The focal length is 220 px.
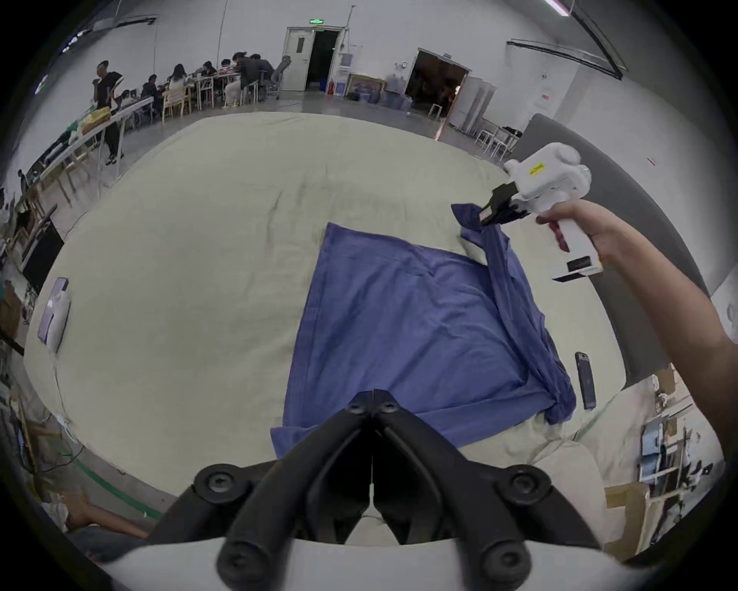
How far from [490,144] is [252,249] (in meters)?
6.20

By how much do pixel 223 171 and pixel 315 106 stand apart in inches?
174.37

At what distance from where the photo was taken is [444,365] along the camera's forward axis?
0.954ft

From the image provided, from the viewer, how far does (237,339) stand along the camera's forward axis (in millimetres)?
244

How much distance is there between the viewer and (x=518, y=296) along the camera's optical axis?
15.58 inches

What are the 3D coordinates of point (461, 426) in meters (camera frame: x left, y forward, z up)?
(-0.121, 0.239, -0.172)

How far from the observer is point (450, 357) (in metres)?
0.30

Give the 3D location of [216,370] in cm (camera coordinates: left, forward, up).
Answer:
(18.6, 21.6, -9.1)

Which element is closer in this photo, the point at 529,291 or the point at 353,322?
the point at 353,322

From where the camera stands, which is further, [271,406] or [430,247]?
[430,247]

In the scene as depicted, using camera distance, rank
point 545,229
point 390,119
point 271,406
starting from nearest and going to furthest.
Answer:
point 271,406 → point 545,229 → point 390,119

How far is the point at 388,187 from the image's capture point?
52.9 cm

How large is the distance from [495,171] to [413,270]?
1.18 meters

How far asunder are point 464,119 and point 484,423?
7.04 metres

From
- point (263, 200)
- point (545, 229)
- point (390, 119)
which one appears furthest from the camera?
point (390, 119)

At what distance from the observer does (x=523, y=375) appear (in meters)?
0.31

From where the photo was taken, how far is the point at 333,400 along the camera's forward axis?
0.23 meters

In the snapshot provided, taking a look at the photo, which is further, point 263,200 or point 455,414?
point 263,200

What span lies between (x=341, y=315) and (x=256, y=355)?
0.407 feet

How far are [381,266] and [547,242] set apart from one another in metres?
0.77

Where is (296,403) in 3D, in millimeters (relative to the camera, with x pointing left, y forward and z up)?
(83, 222, -123)

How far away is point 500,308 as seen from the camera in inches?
14.60

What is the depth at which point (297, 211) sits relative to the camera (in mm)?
396
